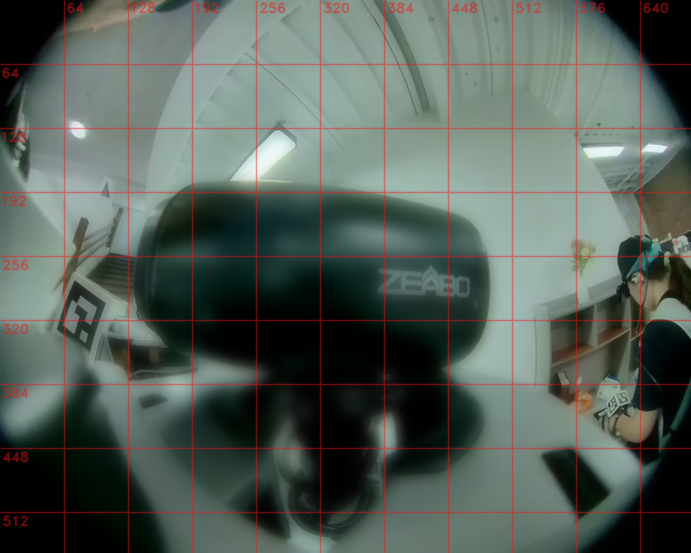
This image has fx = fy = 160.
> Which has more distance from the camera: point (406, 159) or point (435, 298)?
point (406, 159)
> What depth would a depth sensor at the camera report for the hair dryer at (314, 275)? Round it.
2 inches
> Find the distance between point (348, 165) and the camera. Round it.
49 inches
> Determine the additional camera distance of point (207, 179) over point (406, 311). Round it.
47 inches
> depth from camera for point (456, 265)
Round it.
3 inches
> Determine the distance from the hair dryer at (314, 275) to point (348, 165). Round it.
59 inches
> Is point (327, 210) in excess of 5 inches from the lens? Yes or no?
no
